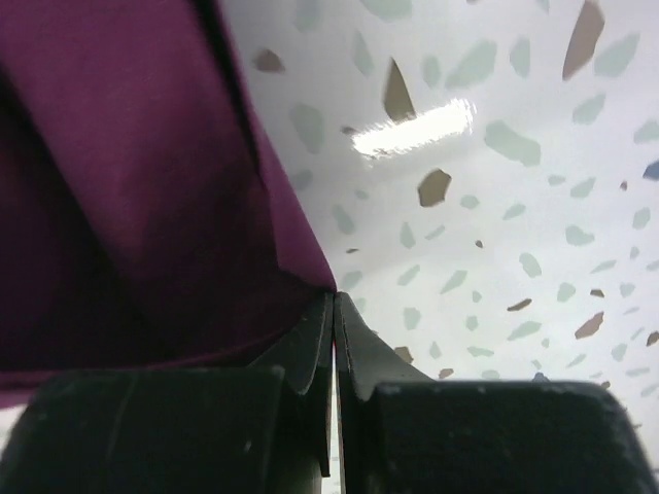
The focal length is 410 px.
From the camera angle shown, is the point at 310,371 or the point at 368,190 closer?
the point at 310,371

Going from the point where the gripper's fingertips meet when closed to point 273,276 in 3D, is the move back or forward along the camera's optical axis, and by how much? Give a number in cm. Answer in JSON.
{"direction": "forward", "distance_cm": 3.6}

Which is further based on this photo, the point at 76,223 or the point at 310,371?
the point at 76,223

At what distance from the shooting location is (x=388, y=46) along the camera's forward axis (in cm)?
15.4

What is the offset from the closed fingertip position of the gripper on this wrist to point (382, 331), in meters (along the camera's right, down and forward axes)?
(0.027, 0.028, 0.087)

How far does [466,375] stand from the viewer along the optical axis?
0.26 m

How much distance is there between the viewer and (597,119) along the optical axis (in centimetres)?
17.6

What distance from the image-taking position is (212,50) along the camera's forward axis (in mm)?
149

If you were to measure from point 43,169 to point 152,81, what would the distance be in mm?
60

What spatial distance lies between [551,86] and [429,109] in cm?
5.1

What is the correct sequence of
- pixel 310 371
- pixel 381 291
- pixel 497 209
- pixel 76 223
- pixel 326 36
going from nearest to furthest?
pixel 310 371
pixel 326 36
pixel 76 223
pixel 497 209
pixel 381 291

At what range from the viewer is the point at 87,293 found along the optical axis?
7.03 inches

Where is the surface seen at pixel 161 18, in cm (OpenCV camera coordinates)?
(-6.2, -8.3, 14.1)

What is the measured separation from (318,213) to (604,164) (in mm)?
136

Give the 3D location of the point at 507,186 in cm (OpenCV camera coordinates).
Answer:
(8.0, -3.2, 19.1)

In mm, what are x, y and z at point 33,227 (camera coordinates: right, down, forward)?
(-123, -10, 162)

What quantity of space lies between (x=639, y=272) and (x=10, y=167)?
0.31 meters

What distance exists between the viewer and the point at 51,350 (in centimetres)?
16.7

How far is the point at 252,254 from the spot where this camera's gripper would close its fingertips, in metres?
0.06

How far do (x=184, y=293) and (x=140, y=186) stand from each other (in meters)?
0.05

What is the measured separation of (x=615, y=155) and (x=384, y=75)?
0.382ft

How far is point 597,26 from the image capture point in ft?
0.51

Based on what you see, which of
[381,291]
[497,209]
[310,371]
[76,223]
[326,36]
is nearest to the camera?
[310,371]

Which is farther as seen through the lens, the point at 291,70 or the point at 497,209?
the point at 497,209

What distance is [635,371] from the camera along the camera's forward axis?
276 mm

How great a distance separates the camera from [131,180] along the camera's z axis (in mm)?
162

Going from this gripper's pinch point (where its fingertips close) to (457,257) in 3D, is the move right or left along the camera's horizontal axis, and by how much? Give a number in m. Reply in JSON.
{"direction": "right", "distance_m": 0.064}
